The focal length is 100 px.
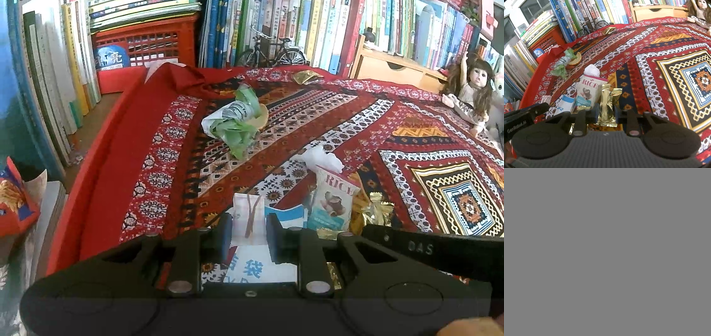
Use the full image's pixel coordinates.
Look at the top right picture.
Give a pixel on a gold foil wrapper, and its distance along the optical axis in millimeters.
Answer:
(606, 107), 135 millimeters

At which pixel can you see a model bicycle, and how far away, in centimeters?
(592, 26), 42.8 centimeters

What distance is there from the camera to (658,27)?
1.100ft

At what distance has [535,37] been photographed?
0.37 meters

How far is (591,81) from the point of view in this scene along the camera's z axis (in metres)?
0.20

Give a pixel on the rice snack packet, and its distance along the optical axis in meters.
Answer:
(588, 90), 0.198 meters

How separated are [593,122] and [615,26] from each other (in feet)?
1.51

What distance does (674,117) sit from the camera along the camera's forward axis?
0.421 feet

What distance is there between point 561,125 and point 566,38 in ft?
1.64

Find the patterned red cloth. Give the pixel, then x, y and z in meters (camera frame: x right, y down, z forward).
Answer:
[652, 54], at (0.128, -0.077, 0.237)

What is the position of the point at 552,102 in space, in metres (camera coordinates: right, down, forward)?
(-0.153, 0.059, 0.239)

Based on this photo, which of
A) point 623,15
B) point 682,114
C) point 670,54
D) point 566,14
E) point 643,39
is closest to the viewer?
point 682,114

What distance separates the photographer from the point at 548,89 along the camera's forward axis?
0.28 metres

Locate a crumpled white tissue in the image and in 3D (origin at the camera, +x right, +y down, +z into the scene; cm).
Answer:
[592,70], at (-3.4, -2.7, 22.3)

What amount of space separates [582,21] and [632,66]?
1.195 feet

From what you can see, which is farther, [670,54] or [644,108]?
[670,54]

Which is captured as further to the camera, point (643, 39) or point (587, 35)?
point (587, 35)

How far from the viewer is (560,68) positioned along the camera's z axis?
265 millimetres

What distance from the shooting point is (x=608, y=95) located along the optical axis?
5.73 inches

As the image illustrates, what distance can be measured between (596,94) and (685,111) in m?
0.18

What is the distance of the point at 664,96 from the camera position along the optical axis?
6.25 inches

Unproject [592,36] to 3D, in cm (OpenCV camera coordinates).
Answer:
(-6.9, -22.0, 42.4)
